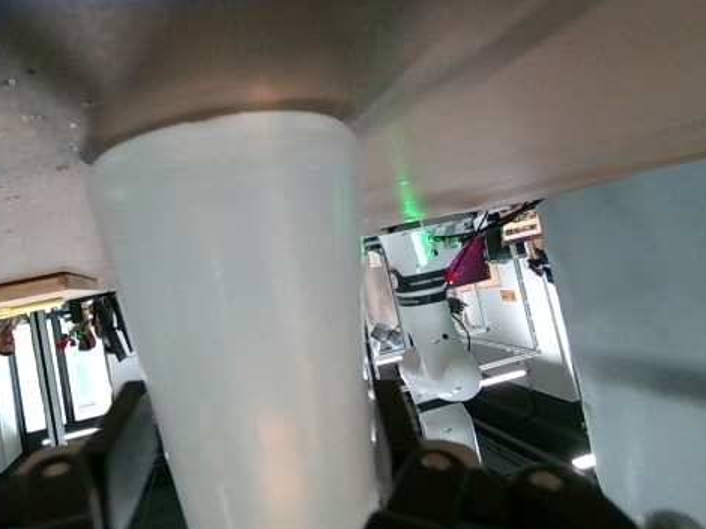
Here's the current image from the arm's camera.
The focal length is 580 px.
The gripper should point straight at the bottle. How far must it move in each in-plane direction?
left: 0.1 in, up: 1.4 in
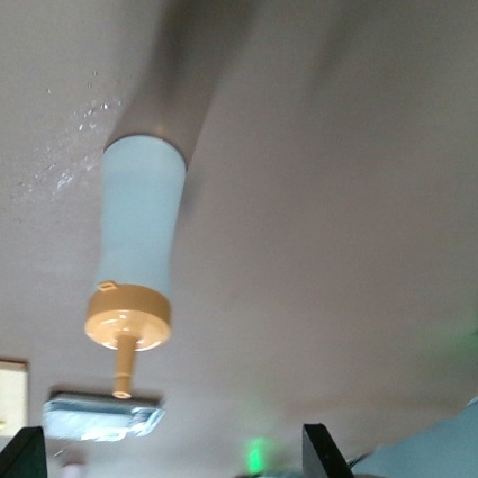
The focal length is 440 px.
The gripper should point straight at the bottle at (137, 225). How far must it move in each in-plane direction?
left: 1.3 in, up: 3.0 in
